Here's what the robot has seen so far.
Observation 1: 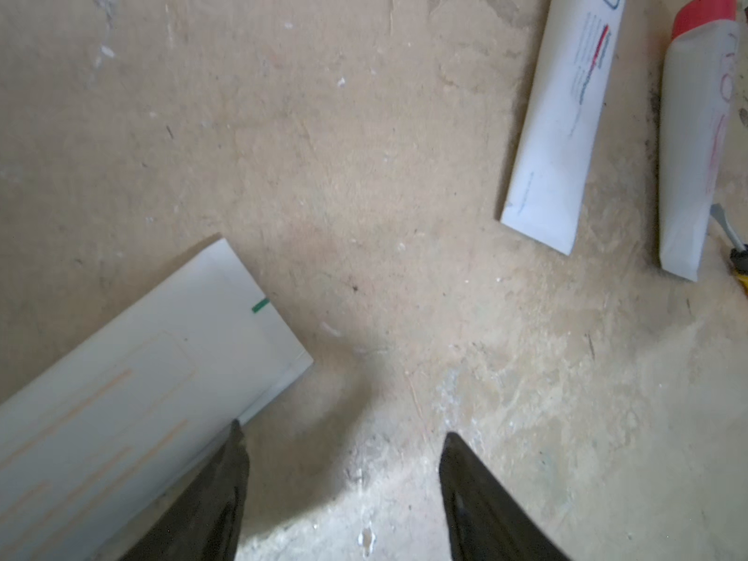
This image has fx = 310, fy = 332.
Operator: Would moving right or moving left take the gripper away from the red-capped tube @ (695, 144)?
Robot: left
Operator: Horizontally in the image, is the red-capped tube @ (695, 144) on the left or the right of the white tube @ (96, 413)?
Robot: right
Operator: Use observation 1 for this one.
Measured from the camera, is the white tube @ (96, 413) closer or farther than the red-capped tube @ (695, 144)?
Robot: closer
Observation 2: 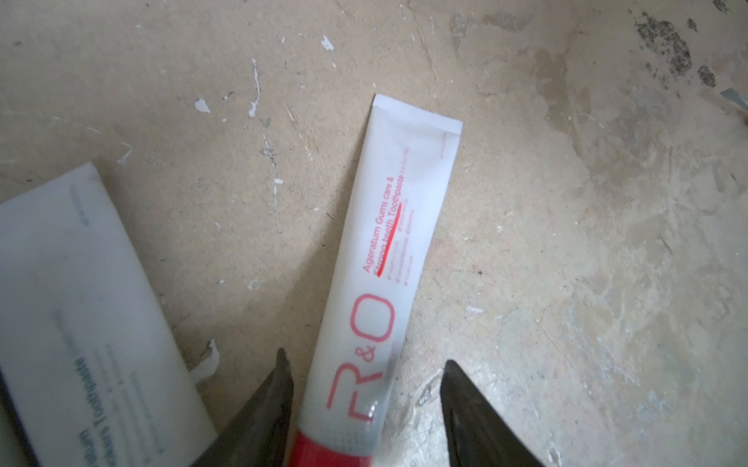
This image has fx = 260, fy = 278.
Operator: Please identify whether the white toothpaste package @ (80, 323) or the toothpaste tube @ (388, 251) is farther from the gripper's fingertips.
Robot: the white toothpaste package
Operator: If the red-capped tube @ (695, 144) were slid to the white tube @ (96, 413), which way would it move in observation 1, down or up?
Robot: down
